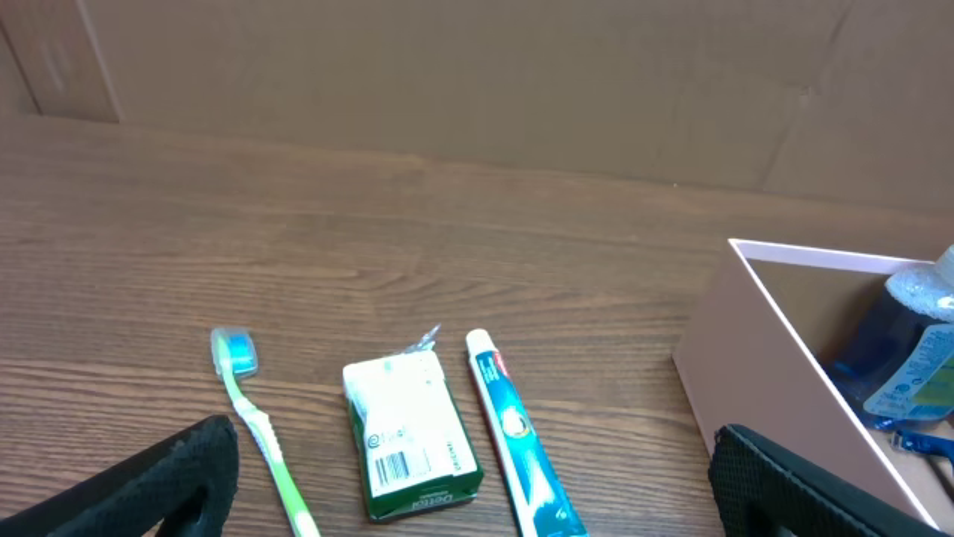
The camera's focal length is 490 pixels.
### How far ahead of the fingertips is the toothpaste tube seen at [552, 515], measured along the gripper's pointing direction? Use a full sentence.
Moving straight along its axis, the tool tip reaches the level of the toothpaste tube seen at [552, 515] after 9 cm.

### How far ahead of the fingertips is the green toothbrush seen at [233, 349], measured along the gripper's pointing direction? Use a full sentence.
Moving straight along its axis, the tool tip reaches the level of the green toothbrush seen at [233, 349] after 18 cm.

### How far ahead of the fingertips is the green packet seen at [422, 472], measured along the gripper's pointing direction? Use a full sentence.
Moving straight along its axis, the tool tip reaches the level of the green packet seen at [422, 472] after 9 cm.

